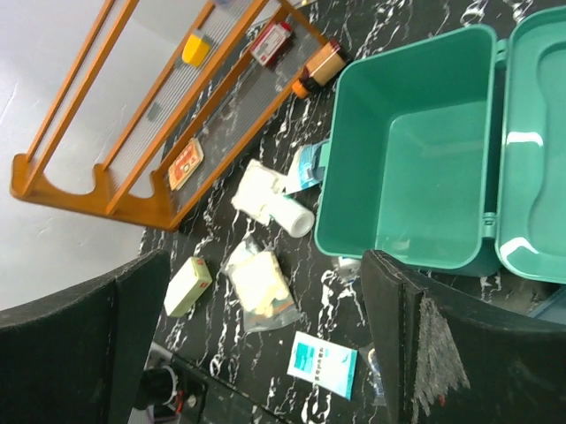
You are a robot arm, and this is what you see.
Q1. Need the closer of point [343, 233] and point [286, 361] to the camera. Answer in a sentence.
A1. Checking point [343, 233] against point [286, 361], the one with less depth is point [343, 233].

Q2. What distance is point [139, 279] from the camera at? Roughly is fine. Answer in a sentence.
A2. From where the picture was taken, point [139, 279] is about 11 centimetres away.

Q3. Tell me the distance from the viewpoint to point [5, 307]. Roughly is fine. Answer in a sentence.
A3. Point [5, 307] appears at a camera distance of 70 centimetres.

